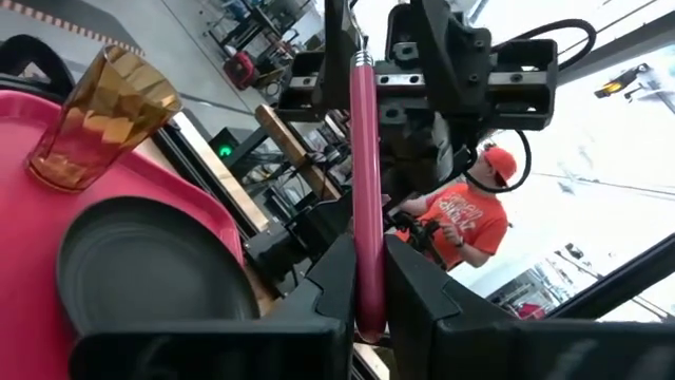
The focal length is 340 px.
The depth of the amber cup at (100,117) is 33.8 centimeters.
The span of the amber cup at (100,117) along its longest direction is 17.0 centimeters.
